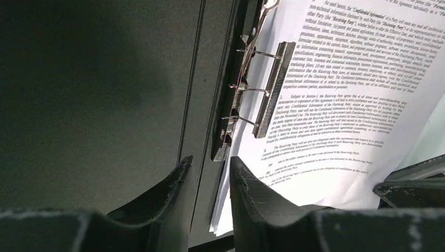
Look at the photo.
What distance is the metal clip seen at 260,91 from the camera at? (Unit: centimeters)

18.7 cm

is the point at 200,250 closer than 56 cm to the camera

yes

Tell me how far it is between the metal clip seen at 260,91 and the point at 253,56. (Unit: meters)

0.023 m

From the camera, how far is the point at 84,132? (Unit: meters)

0.157 m

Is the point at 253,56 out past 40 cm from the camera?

no

